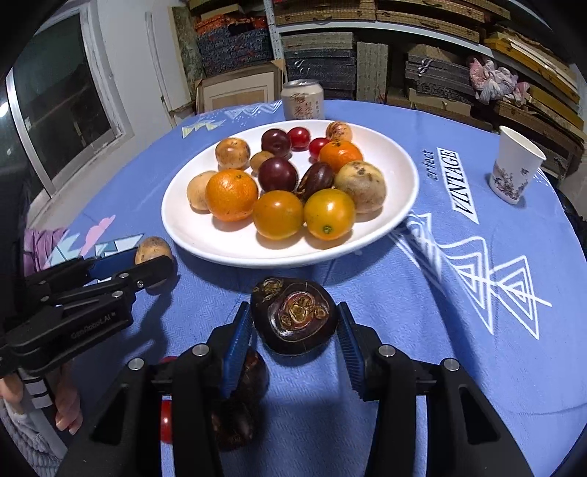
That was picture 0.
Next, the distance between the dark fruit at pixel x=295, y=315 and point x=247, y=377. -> 42 mm.
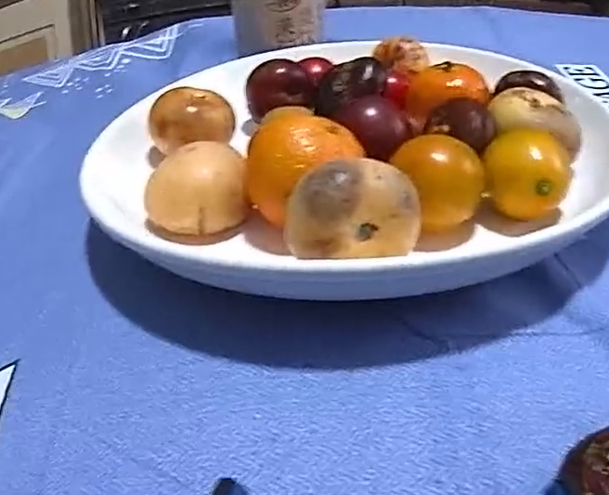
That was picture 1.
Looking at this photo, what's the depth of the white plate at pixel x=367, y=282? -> 163 mm.
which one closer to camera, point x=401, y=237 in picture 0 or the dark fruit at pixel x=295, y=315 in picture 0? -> The dark fruit at pixel x=295, y=315 in picture 0.
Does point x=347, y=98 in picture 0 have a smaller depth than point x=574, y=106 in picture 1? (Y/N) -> N.
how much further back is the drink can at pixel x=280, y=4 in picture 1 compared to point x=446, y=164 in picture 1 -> 157 mm.
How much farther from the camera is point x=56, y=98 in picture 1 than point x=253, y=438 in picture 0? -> 361 mm.
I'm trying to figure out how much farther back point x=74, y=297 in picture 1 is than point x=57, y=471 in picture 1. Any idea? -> 69 mm.
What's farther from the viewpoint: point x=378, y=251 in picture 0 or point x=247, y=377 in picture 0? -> Point x=378, y=251 in picture 0.
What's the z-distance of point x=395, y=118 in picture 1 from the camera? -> 238 mm.
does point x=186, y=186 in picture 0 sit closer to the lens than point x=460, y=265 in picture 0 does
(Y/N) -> N.
